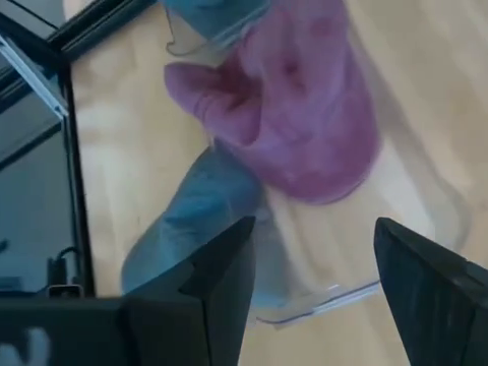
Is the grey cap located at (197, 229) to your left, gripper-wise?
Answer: Yep
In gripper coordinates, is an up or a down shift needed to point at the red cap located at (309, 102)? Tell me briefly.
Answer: The gripper should go up.
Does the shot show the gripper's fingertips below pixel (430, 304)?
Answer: Nope.
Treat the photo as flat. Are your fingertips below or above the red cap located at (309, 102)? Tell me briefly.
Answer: In the photo, the fingertips are below the red cap located at (309, 102).
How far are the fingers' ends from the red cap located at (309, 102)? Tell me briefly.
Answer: 170 millimetres in a straight line.
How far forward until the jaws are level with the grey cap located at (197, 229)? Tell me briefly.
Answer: Around 209 millimetres to go.
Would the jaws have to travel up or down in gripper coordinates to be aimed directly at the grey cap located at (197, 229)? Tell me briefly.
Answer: You'd move down.
